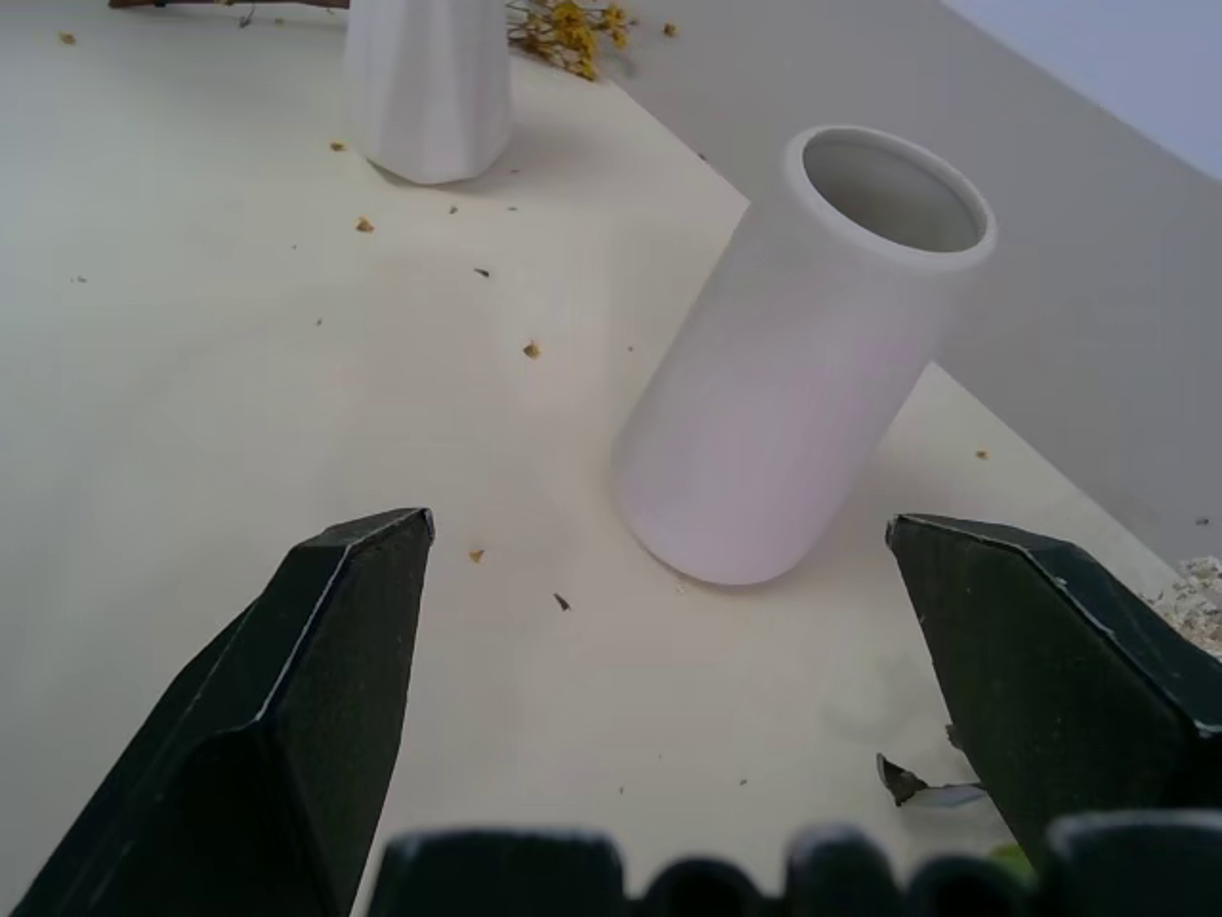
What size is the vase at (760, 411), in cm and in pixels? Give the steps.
Real size ~ 14.9 cm
Edge pixels: (668, 562), (923, 149)
Size in pixels = sqrt((923 - 668)**2 + (562 - 149)**2) = 485 px
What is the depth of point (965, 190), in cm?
19.7
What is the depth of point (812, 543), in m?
0.262
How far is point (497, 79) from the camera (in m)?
0.343
